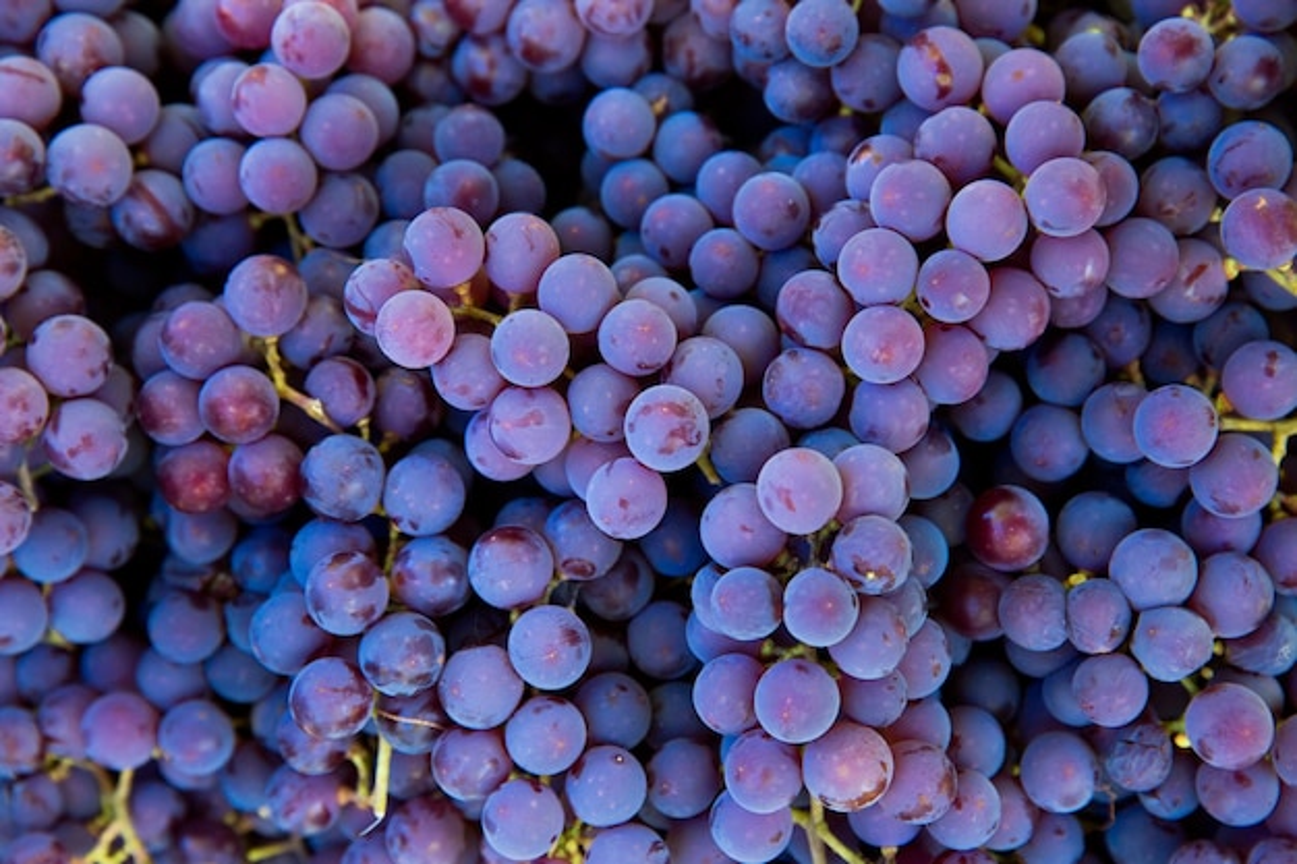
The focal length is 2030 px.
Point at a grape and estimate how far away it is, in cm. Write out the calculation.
Pixel: (796, 701)
Endpoints: (755, 690), (836, 711)
Apparent size = sqrt((836 - 755)**2 + (711 - 690)**2) = 84 px
Actual size ~ 1.5 cm
Distance = focal length * actual size / apparent size = 2030 * 1.5 / 84 = 36.2 cm
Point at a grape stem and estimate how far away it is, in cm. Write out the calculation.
Pixel: (373, 780)
Endpoints: (367, 833), (378, 736)
Apparent size = sqrt((378 - 367)**2 + (833 - 736)**2) = 98 px
Actual size ~ 1.9 cm
Distance = focal length * actual size / apparent size = 2030 * 1.9 / 98 = 39.4 cm
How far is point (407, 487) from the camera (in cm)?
38.4
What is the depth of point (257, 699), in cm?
42.0
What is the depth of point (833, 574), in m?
0.36
